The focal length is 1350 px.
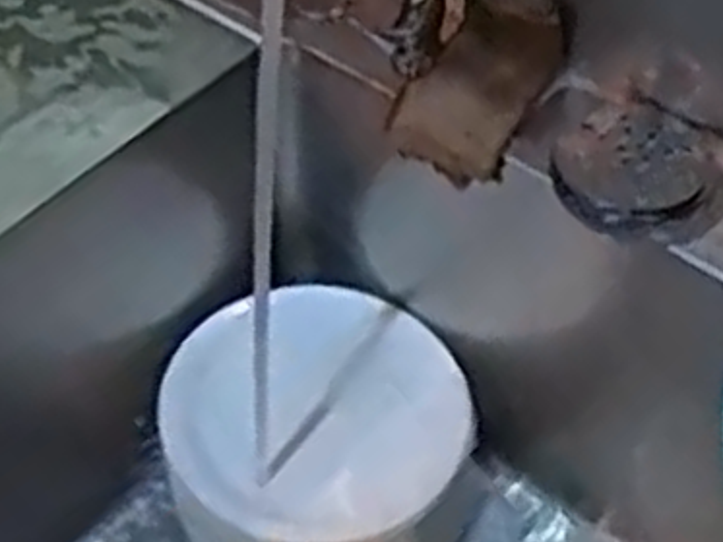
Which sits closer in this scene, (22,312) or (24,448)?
(22,312)

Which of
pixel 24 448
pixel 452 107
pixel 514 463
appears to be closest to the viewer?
pixel 452 107

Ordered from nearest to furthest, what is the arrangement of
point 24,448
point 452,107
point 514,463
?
point 452,107 < point 24,448 < point 514,463

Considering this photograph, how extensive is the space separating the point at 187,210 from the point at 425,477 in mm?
271

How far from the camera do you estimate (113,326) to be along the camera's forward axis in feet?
3.34

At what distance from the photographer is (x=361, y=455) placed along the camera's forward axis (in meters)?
1.05

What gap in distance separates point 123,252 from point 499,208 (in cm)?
30.6

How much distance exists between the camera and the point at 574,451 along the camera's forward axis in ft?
3.72

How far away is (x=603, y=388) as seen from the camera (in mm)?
1122

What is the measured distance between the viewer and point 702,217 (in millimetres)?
876

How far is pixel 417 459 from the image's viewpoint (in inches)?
41.22

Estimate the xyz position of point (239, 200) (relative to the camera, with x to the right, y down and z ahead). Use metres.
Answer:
(-0.094, -0.055, 1.068)

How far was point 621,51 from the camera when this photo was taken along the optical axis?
1.00 meters

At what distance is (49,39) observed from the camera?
1.03 meters

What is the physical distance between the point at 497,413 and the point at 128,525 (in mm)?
314

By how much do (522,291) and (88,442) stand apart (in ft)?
1.19

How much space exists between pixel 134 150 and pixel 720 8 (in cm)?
42.1

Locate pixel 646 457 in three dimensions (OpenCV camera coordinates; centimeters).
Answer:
(23.7, 15.6, 111.1)

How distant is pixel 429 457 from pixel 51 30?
43.1 centimetres

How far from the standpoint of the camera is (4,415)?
978 millimetres

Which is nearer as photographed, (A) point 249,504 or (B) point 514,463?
(A) point 249,504

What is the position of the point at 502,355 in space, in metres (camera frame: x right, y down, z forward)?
(0.120, 0.071, 1.138)

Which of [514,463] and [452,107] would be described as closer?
[452,107]
